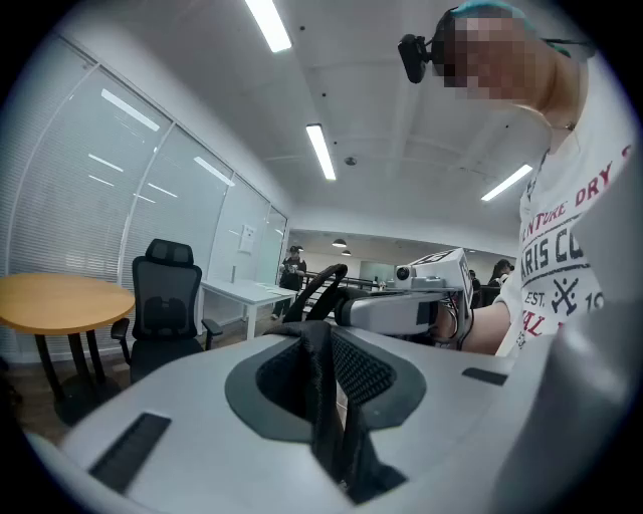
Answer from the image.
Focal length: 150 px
the surface at (411,187) further than 4.2 m from cam
(yes/no) Answer: no
Which is nearer to us in this shot, the surface at (341,160) or the surface at (354,121)? Answer: The nearer one is the surface at (354,121).
If I'm looking through this camera, how far away is the surface at (442,221)? Answer: Close to 2.92 m.
which one is more distant the surface at (368,159) or the surface at (326,157) Answer: I think the surface at (368,159).
Please tell me the depth of the surface at (346,308) as seen from the camera. Answer: That's 0.11 m.
